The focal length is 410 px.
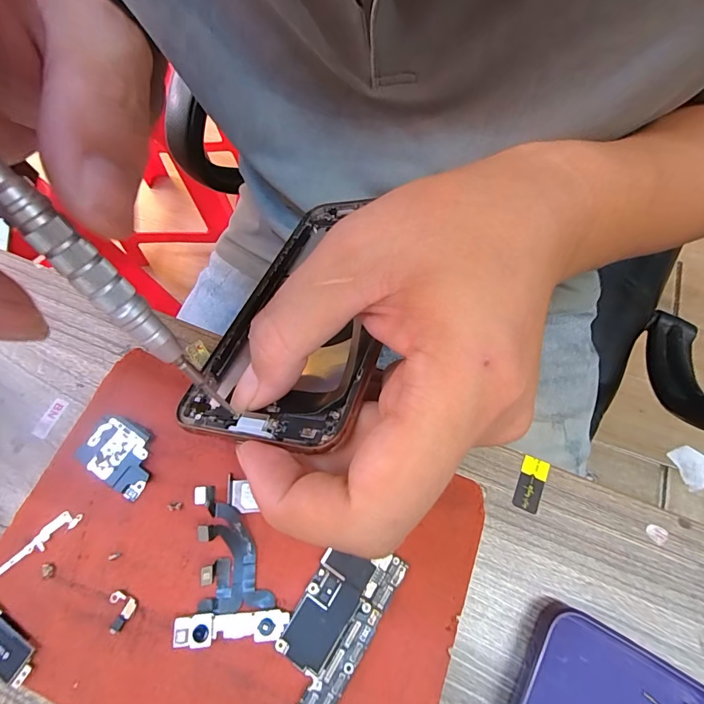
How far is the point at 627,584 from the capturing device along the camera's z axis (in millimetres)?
174

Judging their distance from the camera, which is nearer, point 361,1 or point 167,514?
point 167,514

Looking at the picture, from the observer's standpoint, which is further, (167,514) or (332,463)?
(167,514)

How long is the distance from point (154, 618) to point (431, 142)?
272 mm

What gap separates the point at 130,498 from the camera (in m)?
0.152

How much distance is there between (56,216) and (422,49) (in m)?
0.194

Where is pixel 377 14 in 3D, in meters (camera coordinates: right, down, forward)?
(0.012, -0.153, 0.185)

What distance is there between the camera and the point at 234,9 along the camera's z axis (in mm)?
218

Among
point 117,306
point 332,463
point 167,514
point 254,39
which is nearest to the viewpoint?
point 117,306

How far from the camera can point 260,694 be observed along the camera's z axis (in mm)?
130

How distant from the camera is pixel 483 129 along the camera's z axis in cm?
23.1

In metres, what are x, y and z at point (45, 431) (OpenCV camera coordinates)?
(-0.152, 0.039, 0.202)

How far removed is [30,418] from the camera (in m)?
0.204

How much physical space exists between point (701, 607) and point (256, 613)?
0.181 meters

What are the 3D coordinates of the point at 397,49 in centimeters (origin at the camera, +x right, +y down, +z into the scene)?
(2.3, -15.4, 20.7)

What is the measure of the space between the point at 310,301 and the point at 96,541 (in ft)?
0.387

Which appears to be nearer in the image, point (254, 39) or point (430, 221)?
point (430, 221)

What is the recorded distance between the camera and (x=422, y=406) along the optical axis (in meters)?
0.101

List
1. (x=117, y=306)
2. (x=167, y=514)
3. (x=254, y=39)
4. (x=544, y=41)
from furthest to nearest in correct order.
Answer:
1. (x=254, y=39)
2. (x=544, y=41)
3. (x=167, y=514)
4. (x=117, y=306)

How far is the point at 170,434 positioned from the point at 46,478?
48mm

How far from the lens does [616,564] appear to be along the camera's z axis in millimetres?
177

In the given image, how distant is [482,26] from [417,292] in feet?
0.517

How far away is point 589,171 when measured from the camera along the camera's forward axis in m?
0.156
